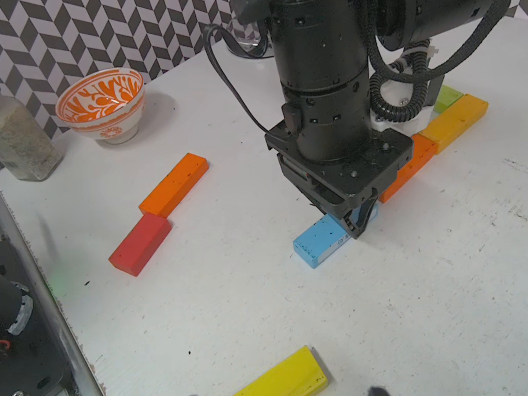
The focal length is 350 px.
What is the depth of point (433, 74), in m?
0.212
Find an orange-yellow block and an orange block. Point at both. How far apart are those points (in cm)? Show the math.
Orange-yellow block: at (181, 179), depth ≈ 39.4 cm
Orange block: at (425, 148), depth ≈ 37.1 cm
Offset across the image ≈ 26.6 cm
Depth offset = 39.4 − 37.1 = 2.3 cm
Distance = √(offset across the image² + depth offset²) = √(26.6² + 2.3²) = 26.7 cm
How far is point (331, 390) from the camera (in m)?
0.250
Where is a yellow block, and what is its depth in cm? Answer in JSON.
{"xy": [288, 385], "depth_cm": 24.6}
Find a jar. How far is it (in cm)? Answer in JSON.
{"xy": [2, 123], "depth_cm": 39.3}
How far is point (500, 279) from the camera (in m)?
0.283
